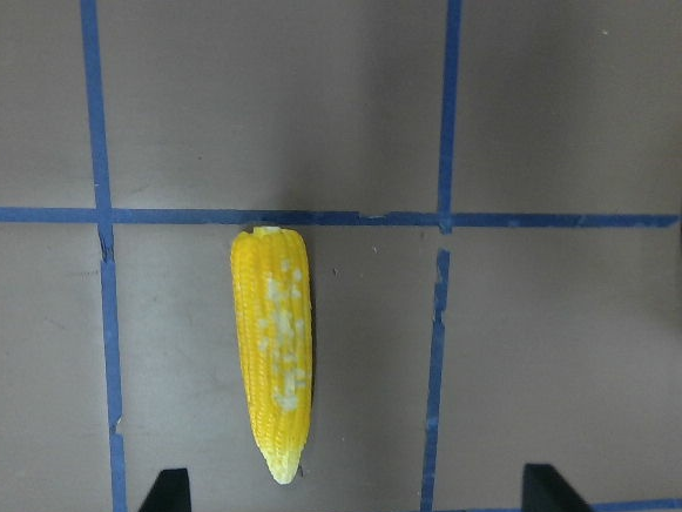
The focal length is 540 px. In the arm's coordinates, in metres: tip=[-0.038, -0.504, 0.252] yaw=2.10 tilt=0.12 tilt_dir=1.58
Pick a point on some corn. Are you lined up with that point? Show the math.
Corn: at (268, 257)
Where the gripper would land: (298, 321)
Error right in the picture ≈ -0.018 m
Error up in the picture ≈ 0.043 m
Picture right, in the arm's axes = (cos(yaw), sin(yaw)) = (cos(2.10), sin(2.10)) = (-0.505, 0.863)
Picture up, in the arm's axes = (-sin(yaw), cos(yaw)) = (-0.863, -0.505)
Move = error right * picture right + error up * picture up = -0.018 * (-0.505, 0.863) + 0.043 * (-0.863, -0.505) = (-0.028, -0.037) m
Target = tip + move = (-0.038, -0.504) + (-0.028, -0.037) = (-0.066, -0.541) m
Distance to move = sqrt((-0.028)^2 + (-0.037)^2) = 0.046 m
Lined up (within 0.02 m)? 0.046 >= 0.02, so no
